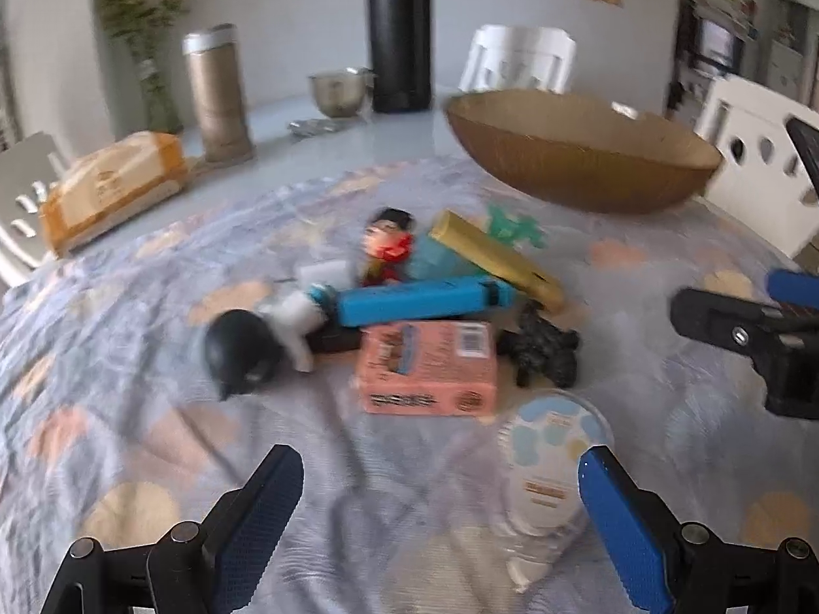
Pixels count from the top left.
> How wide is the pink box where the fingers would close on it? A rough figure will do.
~6 centimeters
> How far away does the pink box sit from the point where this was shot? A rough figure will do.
~16 centimeters
